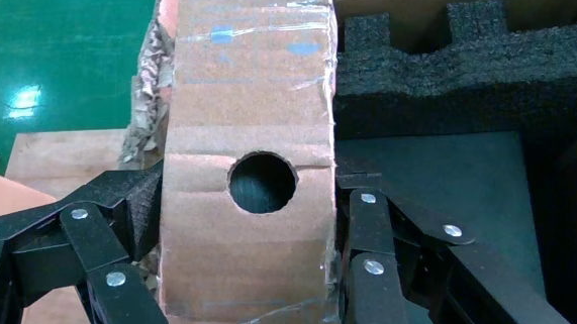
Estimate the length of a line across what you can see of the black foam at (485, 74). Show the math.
True span ≈ 12.3 cm
Opposite edges: (482, 131), (490, 0)
Apparent span = √((490 − 482)² + (131 − 0)²) = 131 px
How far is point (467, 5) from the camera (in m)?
0.393
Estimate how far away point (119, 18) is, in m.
1.416
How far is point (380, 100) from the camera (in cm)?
40.1
